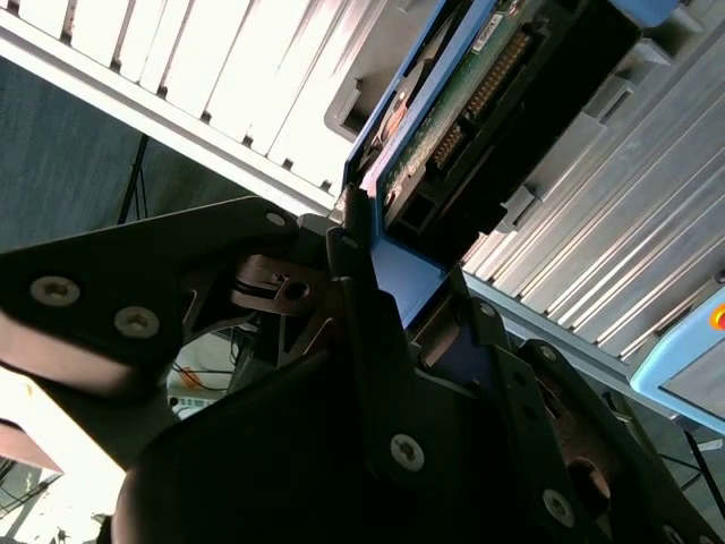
* **the surface at <188, 221> range from camera:** 9.4 cm
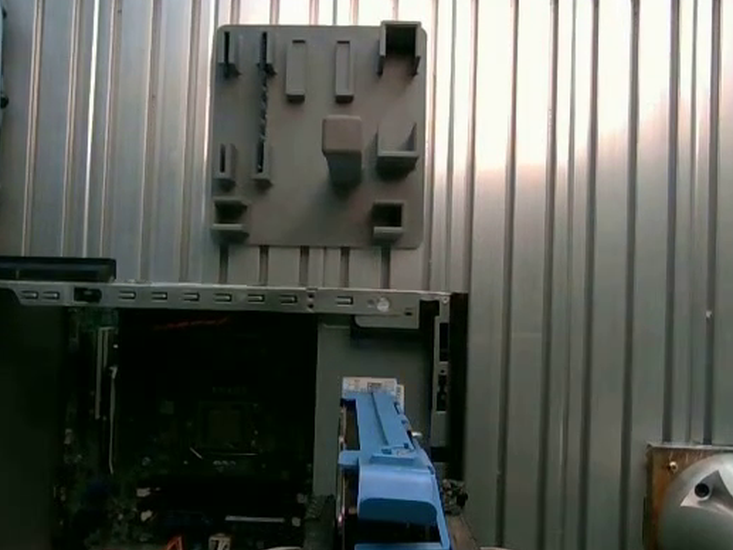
* **the surface at <475, 167> range from camera:** 55.5 cm
